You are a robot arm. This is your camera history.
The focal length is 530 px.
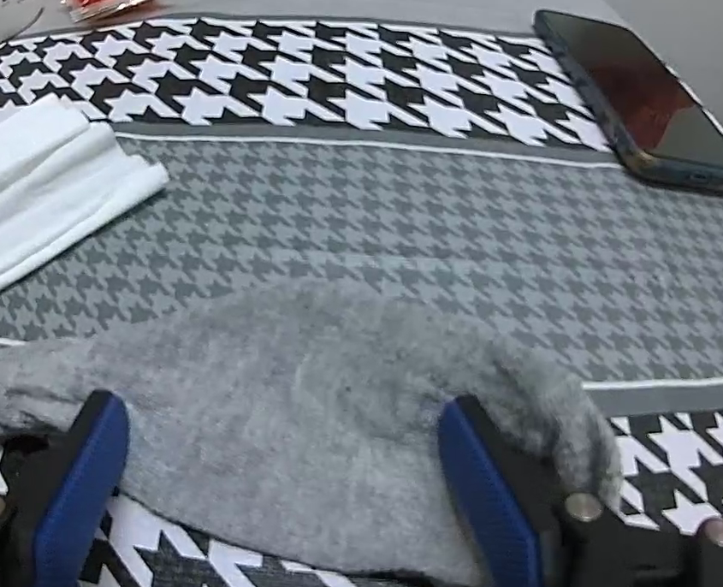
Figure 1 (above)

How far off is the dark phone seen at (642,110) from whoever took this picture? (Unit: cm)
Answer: 22.2 centimetres
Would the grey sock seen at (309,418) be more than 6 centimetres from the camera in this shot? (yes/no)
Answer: Yes
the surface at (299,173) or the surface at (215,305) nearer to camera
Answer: The surface at (215,305)
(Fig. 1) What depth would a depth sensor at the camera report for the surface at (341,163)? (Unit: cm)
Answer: 19.3 centimetres
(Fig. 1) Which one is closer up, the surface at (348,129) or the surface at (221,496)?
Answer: The surface at (221,496)
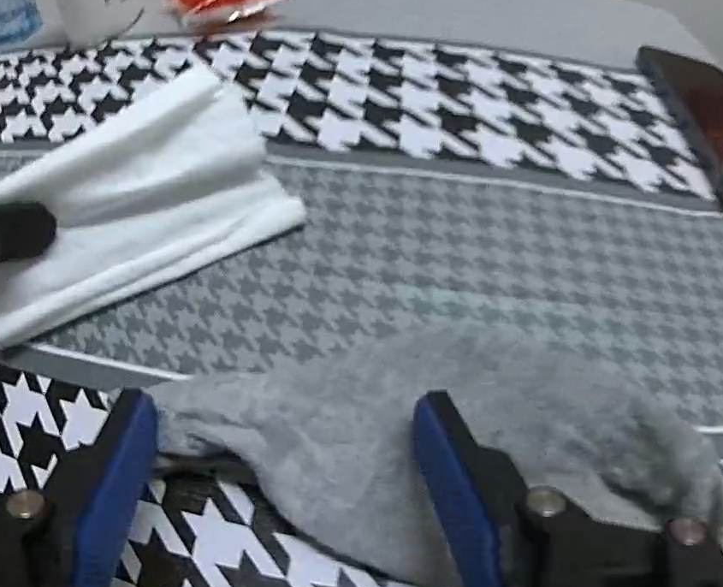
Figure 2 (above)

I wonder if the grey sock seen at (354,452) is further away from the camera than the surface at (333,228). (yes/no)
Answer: No
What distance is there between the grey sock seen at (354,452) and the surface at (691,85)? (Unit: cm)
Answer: 29.5 centimetres
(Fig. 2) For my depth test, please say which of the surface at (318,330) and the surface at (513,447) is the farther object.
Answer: The surface at (318,330)
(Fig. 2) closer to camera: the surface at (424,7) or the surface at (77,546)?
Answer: The surface at (77,546)
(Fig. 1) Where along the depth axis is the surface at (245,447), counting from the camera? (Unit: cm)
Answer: 11.8 centimetres
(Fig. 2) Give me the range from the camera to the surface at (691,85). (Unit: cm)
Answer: 25.8 centimetres
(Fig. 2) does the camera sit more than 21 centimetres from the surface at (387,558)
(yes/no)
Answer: No
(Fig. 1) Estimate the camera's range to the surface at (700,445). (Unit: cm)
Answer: 13.0 centimetres
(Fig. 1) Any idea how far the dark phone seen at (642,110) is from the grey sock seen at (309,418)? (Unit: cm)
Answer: 21.7 centimetres
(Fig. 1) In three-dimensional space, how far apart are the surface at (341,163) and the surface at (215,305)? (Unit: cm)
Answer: 8.3 centimetres
